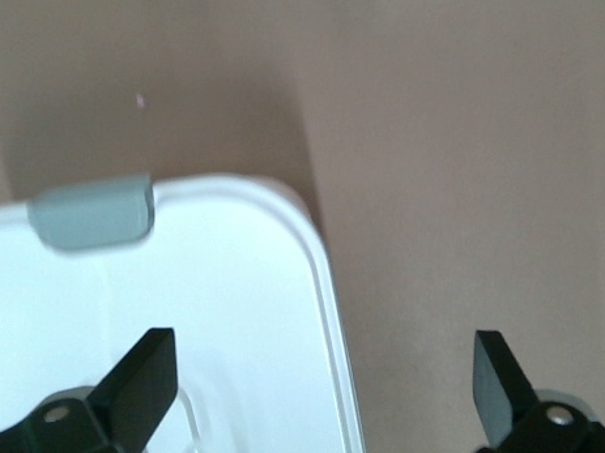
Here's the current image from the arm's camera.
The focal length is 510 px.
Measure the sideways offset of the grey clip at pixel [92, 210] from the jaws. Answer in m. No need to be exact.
Left: 0.13 metres.
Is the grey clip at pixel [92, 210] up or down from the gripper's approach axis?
Up.
